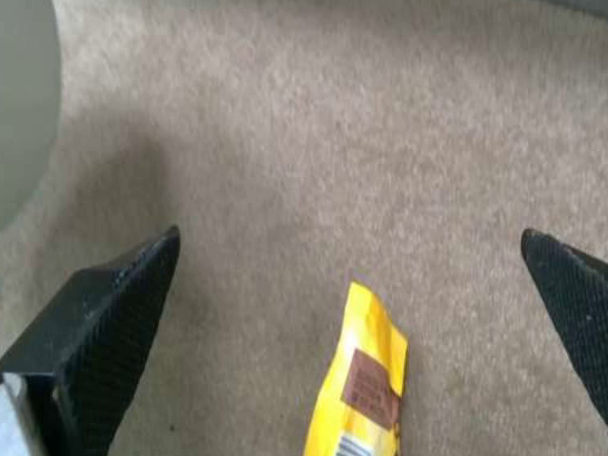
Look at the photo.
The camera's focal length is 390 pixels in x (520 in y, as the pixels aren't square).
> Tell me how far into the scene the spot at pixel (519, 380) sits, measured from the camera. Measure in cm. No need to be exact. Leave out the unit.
26
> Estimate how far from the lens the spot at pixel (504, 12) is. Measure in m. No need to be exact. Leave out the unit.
0.33
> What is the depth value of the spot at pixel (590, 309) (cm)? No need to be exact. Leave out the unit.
9
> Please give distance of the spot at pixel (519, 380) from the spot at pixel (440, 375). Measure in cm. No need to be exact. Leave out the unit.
5
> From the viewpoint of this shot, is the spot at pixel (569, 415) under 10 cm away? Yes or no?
No
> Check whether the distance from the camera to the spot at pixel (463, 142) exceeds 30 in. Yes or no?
No
